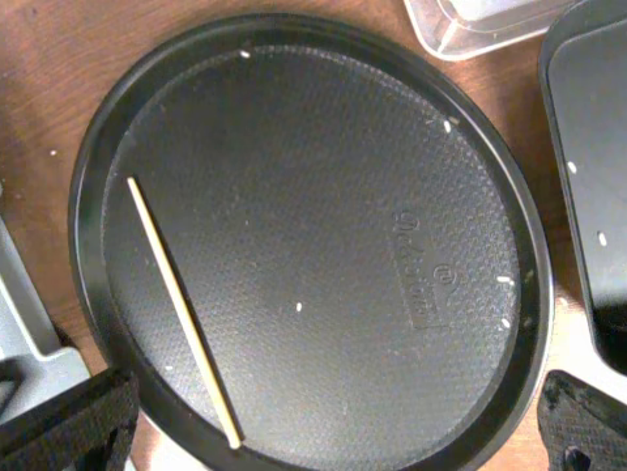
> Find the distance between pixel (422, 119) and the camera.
0.247 m
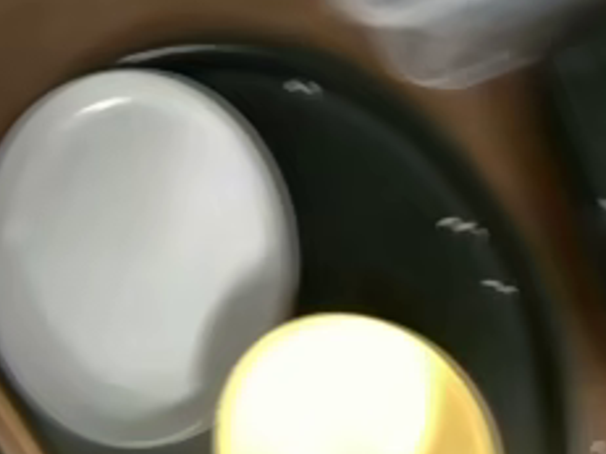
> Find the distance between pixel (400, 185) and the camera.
0.383 m
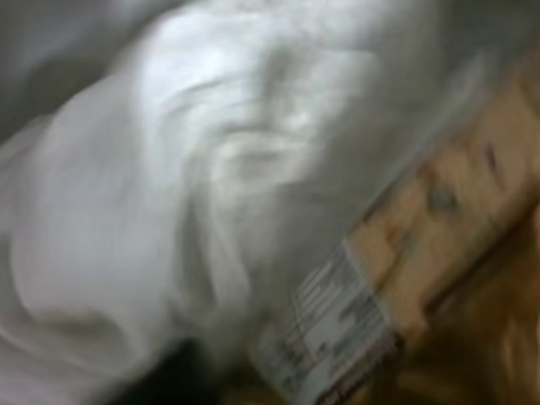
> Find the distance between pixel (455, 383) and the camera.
0.062 m
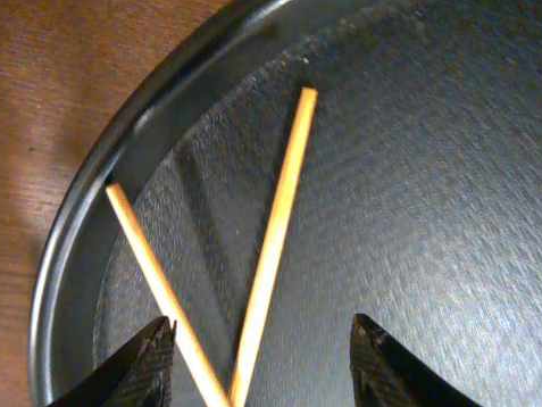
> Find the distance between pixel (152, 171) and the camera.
0.129 m
